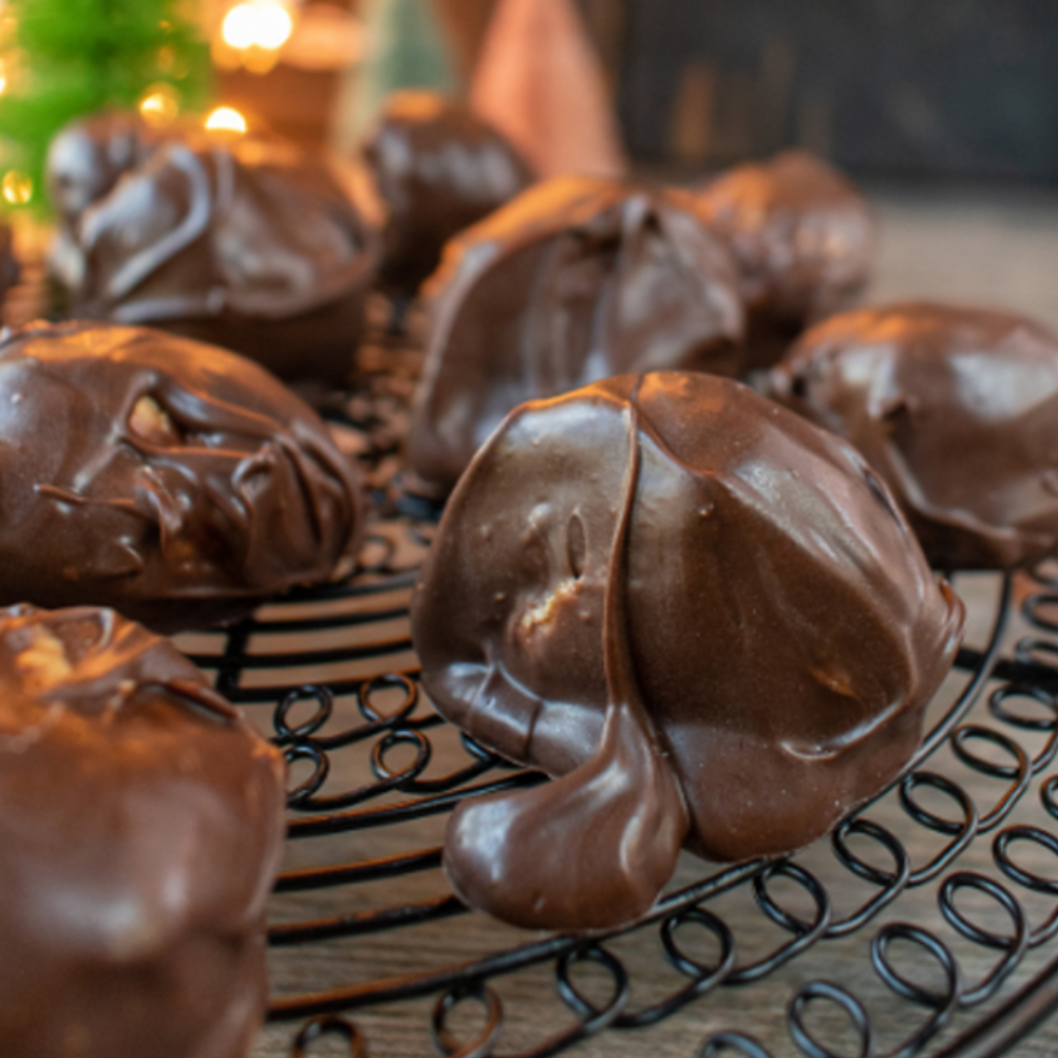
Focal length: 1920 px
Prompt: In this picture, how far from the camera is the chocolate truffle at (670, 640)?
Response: The distance from the camera to the chocolate truffle at (670, 640) is 5.2 inches.

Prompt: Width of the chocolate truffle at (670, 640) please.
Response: To fit around the chocolate truffle at (670, 640), the fingers should spread 1.6 inches.

